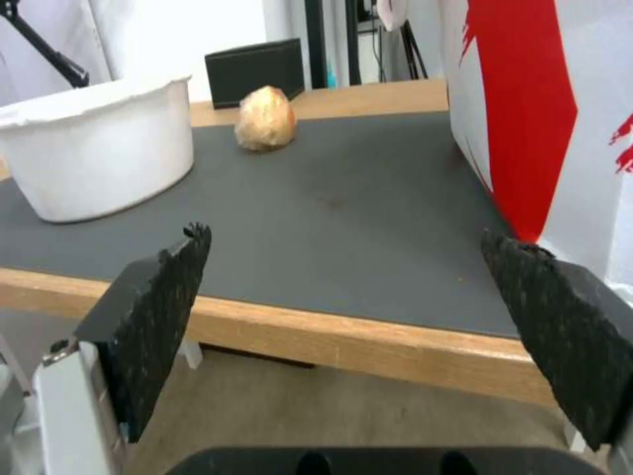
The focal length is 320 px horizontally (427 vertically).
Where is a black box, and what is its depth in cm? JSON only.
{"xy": [238, 71], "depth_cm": 73.5}
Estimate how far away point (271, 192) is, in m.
0.36
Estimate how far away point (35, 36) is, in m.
0.79
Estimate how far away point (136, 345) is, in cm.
7.7
